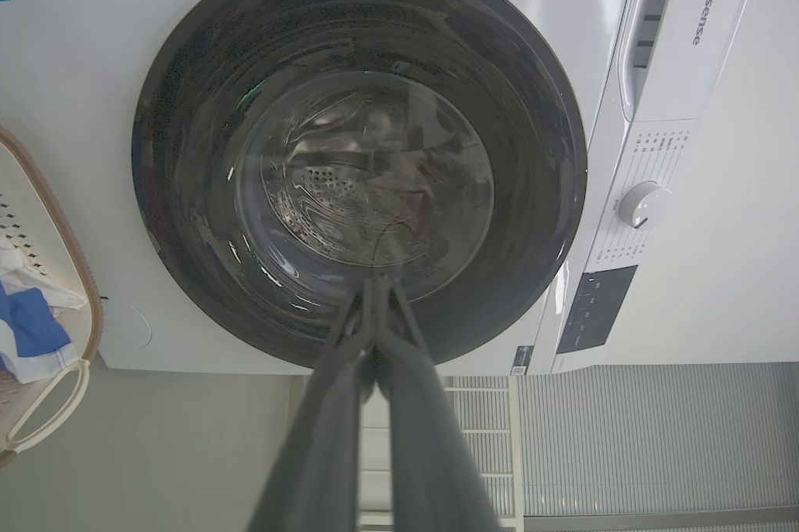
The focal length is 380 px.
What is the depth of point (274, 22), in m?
0.333
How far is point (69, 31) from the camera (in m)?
0.364
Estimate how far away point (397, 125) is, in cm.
43.8
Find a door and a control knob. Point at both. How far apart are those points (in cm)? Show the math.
Door: at (192, 225), depth ~ 44.0 cm
Control knob: at (641, 205), depth ~ 44.6 cm
Difference across the image ~ 52.9 cm
Depth difference = 44.6 - 44.0 = 0.6 cm
Distance = sqrt(difference across the image**2 + depth difference**2) = sqrt(52.9**2 + 0.6**2) = 52.9 cm
